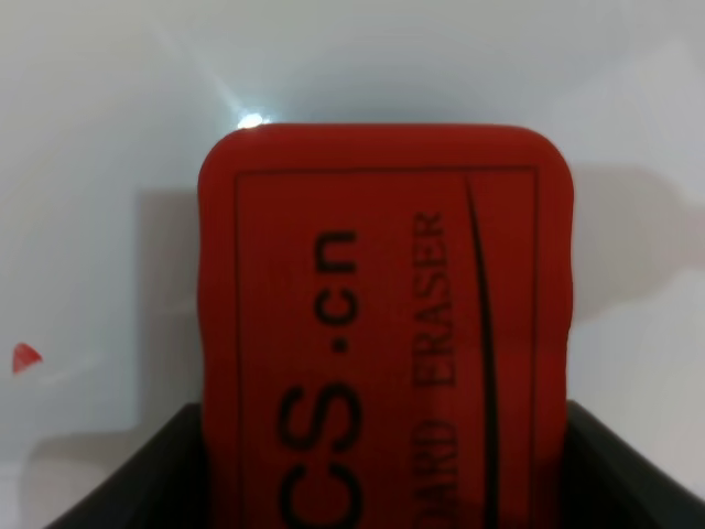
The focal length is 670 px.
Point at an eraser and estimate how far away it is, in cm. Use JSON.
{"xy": [387, 319], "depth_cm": 9.0}
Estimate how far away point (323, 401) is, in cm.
9.0
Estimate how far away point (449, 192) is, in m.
0.089
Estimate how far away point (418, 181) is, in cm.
8.8
